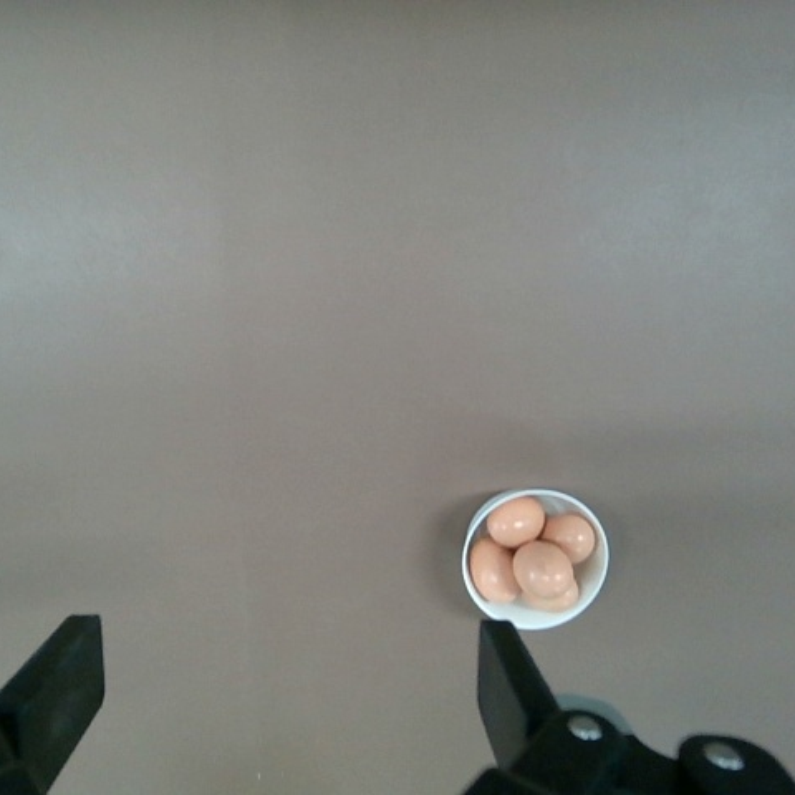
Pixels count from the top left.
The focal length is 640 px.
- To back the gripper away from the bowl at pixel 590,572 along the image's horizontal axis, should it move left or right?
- left
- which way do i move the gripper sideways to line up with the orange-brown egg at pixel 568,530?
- right
